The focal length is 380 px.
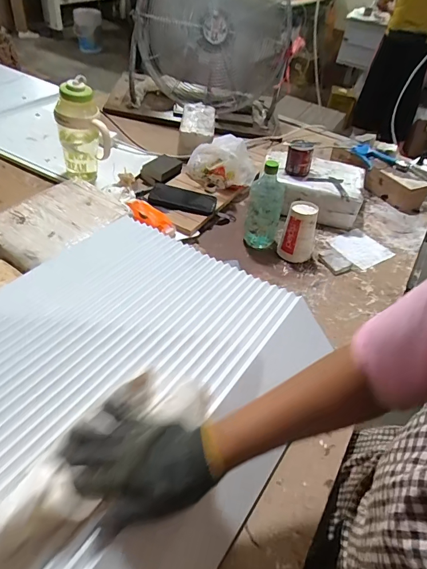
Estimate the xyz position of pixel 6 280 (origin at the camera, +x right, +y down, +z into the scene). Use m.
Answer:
(-0.368, -0.008, 0.685)

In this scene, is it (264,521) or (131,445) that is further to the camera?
(264,521)

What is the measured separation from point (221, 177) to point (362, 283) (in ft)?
1.49

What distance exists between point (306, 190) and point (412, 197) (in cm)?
31.8

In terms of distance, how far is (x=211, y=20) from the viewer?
3.936 feet

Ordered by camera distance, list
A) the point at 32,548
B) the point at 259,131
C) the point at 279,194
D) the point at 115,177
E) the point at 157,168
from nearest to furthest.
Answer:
the point at 32,548 → the point at 279,194 → the point at 115,177 → the point at 157,168 → the point at 259,131

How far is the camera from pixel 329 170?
1.04 meters

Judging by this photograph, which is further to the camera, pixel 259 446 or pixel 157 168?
pixel 157 168

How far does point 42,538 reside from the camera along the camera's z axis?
0.39 m

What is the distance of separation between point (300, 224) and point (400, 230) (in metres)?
0.36

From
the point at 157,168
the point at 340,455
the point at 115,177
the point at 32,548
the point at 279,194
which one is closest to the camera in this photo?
the point at 32,548

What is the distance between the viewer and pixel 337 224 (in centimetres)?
100.3

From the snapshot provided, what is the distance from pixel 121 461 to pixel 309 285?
568 millimetres

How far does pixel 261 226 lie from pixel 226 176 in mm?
212

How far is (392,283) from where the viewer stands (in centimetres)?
86.3

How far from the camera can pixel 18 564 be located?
0.37 meters

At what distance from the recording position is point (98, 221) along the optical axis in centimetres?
79.6

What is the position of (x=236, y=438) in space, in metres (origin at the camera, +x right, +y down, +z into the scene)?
(0.025, 0.166, 0.413)

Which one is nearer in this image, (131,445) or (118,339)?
(131,445)

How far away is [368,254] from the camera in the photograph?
928 millimetres

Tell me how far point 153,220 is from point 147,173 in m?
0.27

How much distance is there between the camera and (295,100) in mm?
2637

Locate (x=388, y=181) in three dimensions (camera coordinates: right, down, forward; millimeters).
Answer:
(502, -295, 1105)
